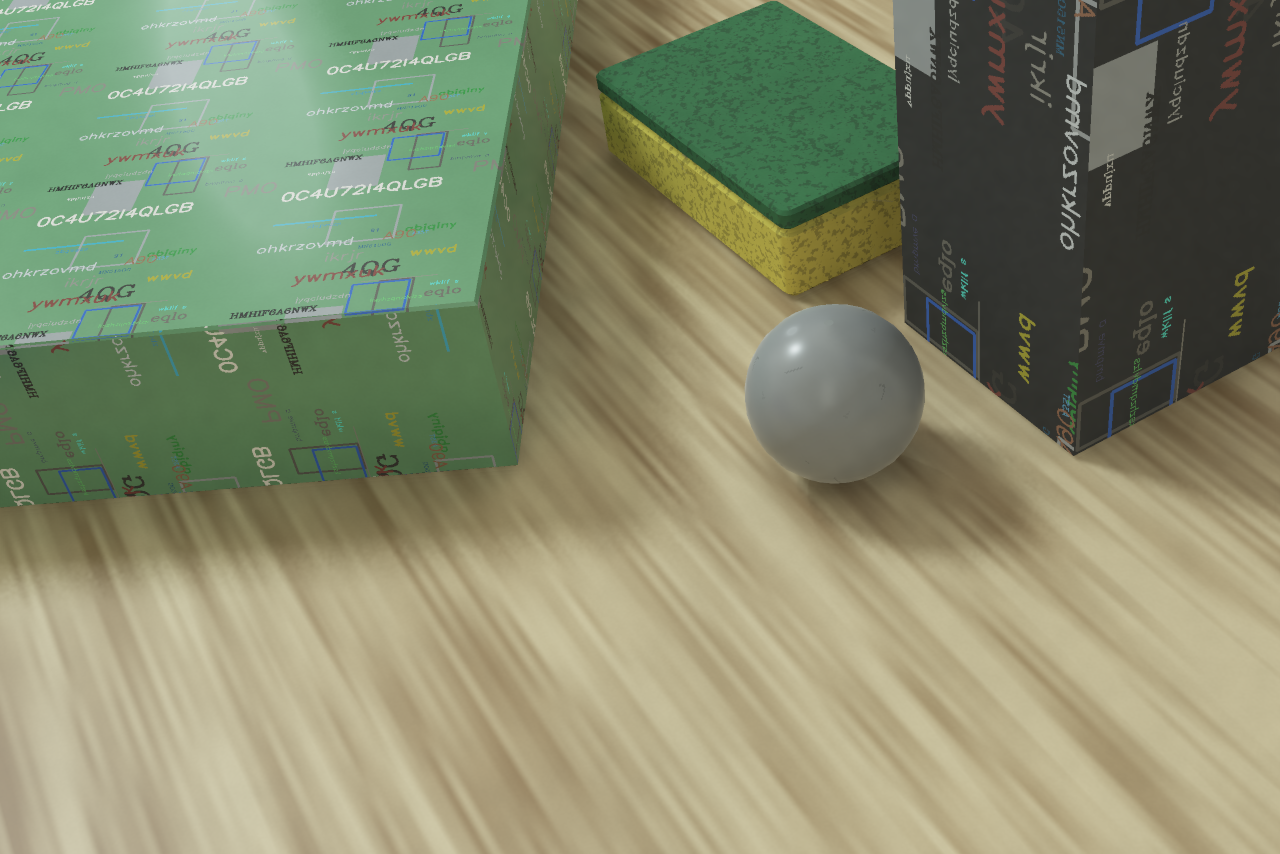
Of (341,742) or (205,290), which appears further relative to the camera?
(205,290)

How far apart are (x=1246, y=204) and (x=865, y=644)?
13.4cm

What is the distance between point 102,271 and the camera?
412 mm

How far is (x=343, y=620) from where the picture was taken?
1.250 ft

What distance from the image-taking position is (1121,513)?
37.3 cm

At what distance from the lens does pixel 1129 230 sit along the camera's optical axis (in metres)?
0.353

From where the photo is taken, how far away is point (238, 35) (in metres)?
0.506

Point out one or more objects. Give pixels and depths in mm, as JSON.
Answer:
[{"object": "sponge", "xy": [766, 141], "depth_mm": 460}]

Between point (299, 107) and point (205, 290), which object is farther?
point (299, 107)

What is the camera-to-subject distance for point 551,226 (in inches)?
19.53

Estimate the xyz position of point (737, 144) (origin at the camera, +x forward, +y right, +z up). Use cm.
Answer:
(46.1, 2.8, 8.1)

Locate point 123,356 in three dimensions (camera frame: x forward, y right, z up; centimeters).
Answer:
(39.3, -12.6, 1.7)

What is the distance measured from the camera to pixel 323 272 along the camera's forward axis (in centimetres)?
39.8

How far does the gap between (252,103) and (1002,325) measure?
0.745 feet

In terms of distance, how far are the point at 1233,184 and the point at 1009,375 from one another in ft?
0.228

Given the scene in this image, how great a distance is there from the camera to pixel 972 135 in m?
0.368

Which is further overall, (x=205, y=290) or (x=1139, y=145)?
(x=205, y=290)

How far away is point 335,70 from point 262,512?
0.144 metres
